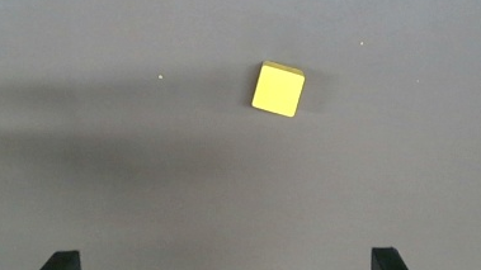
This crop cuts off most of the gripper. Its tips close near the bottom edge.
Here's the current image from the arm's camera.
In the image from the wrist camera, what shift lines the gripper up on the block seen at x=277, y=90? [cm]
Right by 3.5 cm and up by 0.1 cm.
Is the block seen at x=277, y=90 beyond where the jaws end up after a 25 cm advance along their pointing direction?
Yes.
